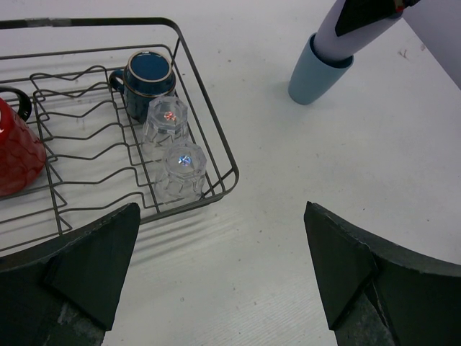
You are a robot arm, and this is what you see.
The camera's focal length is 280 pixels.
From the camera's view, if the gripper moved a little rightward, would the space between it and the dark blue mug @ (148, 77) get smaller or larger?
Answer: larger
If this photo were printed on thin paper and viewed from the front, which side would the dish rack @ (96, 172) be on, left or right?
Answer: left
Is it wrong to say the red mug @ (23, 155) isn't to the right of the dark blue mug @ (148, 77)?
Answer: no
